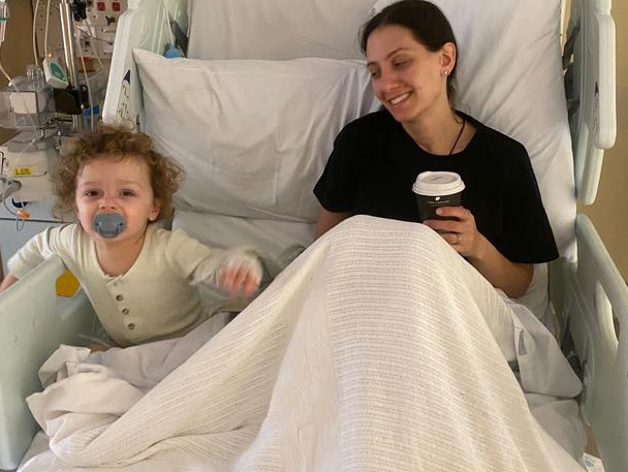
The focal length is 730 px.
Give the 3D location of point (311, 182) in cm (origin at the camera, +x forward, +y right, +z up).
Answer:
(169, -1, 13)

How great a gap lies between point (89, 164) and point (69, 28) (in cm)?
69

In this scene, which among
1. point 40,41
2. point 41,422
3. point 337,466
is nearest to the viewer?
point 337,466

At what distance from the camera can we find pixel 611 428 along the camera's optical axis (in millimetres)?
1150

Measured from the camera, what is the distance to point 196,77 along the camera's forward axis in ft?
5.62

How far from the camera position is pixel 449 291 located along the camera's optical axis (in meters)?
1.06

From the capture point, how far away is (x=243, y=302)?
4.71 feet

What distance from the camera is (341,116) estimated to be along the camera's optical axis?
167 centimetres

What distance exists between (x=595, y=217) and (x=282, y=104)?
4.25 feet

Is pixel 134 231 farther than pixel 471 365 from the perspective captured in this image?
Yes

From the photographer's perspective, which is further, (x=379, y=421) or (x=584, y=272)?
(x=584, y=272)

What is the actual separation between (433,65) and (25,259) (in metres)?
0.92

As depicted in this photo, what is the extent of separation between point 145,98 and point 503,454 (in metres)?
1.19

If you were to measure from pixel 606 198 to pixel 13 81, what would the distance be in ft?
6.14

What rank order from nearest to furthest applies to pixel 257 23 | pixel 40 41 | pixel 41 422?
pixel 41 422
pixel 257 23
pixel 40 41

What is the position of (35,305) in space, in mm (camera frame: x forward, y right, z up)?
(1304, -499, -124)

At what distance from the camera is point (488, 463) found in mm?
998

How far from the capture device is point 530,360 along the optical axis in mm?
1238

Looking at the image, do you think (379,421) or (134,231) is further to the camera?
(134,231)

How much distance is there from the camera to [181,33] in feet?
6.38

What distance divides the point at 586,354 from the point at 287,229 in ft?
2.40

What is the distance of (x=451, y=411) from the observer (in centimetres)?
99

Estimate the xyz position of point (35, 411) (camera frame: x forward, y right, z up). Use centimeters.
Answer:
(120, -46, -29)
